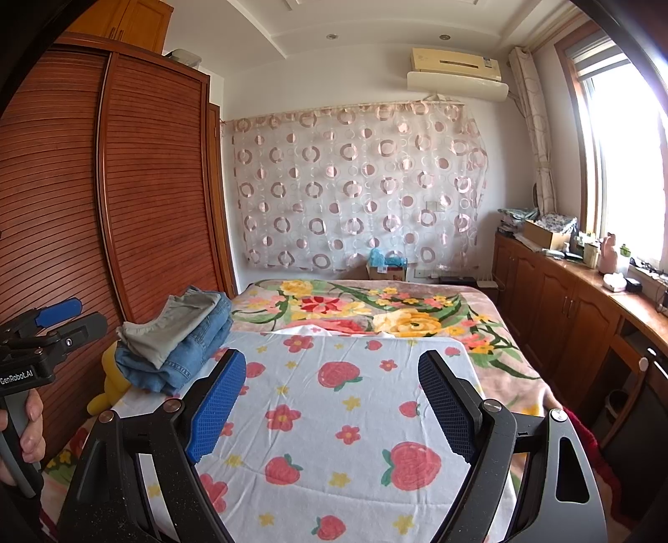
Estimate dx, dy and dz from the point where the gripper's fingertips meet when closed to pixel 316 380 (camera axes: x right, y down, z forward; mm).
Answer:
(-33, 164, 404)

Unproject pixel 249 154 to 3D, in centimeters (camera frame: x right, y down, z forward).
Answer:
(-69.4, -110.4, 197.6)

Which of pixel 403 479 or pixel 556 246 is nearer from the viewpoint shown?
pixel 403 479

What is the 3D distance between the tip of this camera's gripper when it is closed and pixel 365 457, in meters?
0.310

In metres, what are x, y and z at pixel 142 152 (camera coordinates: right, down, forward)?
(-0.862, -0.606, 0.865)

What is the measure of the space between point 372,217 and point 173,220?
1427 mm

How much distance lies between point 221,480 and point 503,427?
0.389 m

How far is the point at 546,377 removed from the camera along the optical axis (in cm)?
101.8

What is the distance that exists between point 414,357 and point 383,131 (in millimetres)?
1796

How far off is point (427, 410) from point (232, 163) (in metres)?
2.298

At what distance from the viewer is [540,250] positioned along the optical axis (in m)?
1.207

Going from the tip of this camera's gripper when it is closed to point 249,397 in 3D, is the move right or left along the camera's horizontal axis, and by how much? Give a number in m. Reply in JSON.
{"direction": "left", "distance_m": 0.163}

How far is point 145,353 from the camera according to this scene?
1.357ft

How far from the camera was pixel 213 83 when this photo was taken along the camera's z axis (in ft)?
5.435

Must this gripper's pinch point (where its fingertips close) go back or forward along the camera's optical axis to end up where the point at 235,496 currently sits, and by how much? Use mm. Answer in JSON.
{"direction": "forward", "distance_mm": 131}

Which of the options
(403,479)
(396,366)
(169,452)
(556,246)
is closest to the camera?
(169,452)

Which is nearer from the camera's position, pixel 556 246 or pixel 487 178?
pixel 556 246

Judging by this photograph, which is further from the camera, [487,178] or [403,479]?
[487,178]

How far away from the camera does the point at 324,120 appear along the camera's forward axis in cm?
180.6

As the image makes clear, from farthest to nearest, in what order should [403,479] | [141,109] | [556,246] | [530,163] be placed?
1. [530,163]
2. [556,246]
3. [141,109]
4. [403,479]

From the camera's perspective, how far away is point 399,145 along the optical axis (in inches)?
69.99

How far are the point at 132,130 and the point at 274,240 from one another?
1.499 metres

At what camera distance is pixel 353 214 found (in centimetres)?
201.6

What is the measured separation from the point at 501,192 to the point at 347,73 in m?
1.584

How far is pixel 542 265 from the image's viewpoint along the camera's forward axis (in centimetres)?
114.5

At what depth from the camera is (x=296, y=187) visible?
2009 mm

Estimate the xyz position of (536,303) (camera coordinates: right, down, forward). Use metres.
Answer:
(1.208, 0.112, 1.208)
